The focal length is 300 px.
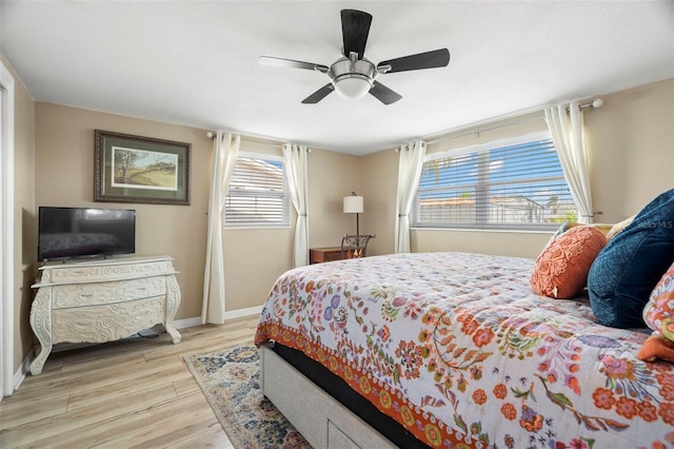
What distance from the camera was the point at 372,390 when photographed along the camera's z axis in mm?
1264

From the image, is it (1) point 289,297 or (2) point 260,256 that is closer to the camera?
(1) point 289,297

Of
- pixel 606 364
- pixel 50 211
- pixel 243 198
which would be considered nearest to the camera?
pixel 606 364

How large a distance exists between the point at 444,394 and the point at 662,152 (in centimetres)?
297

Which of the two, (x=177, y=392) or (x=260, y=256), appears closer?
(x=177, y=392)

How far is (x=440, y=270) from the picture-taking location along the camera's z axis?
204 cm

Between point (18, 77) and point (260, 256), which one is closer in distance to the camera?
point (18, 77)

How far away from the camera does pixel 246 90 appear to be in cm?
268

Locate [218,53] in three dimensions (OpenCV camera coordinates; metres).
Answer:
(-0.82, -1.19, 2.10)

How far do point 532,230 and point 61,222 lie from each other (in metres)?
4.65

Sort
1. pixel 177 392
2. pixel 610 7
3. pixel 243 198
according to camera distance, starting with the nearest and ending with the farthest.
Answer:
pixel 610 7 < pixel 177 392 < pixel 243 198

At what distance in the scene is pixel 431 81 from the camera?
2.53 meters

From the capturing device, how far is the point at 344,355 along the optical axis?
142 centimetres

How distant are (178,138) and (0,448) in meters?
2.99

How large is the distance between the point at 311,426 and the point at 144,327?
217 cm

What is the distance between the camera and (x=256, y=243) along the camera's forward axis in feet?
13.9

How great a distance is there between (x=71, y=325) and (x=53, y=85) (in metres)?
2.05

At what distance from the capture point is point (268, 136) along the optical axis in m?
4.15

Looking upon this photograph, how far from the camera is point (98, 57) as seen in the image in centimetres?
215

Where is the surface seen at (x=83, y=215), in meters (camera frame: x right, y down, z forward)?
(-2.41, -0.09, 2.89)

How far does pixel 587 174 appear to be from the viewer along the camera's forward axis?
2811 millimetres

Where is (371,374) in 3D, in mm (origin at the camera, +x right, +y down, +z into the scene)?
(144, 633, 1279)

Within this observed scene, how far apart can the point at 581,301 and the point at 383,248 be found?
363 centimetres
